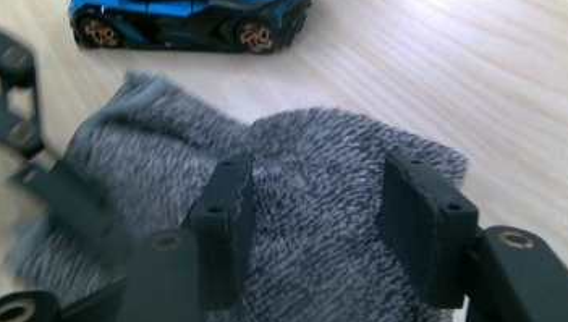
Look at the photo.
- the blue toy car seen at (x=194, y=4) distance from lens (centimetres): 17
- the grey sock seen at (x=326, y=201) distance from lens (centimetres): 9
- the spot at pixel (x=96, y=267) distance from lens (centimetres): 10
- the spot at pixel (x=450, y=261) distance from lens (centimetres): 7
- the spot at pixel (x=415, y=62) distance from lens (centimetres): 17
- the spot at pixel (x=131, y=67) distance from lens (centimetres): 19
